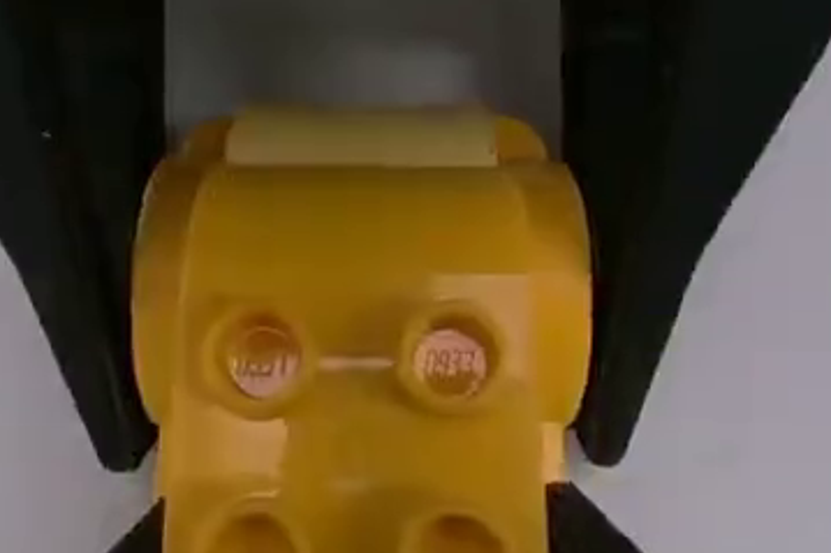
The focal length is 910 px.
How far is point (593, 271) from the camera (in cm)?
10.7
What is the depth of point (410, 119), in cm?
10.3
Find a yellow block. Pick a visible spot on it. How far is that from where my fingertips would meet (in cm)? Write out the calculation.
Where the fingertips would meet: at (371, 540), depth ≈ 9.5 cm
Yellow block: at (359, 318), depth ≈ 8.2 cm
Forward = object depth - fingertip depth = 8.2 - 9.5 = -1.3 cm
Right of the fingertips ≈ -0.1 cm
Down from the fingertips ≈ -2.5 cm
Total distance = √(forward² + right² + down²) = √((-1.3)² + (-0.1)² + (-2.5)²) = 2.8 cm
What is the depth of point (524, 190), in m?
0.095
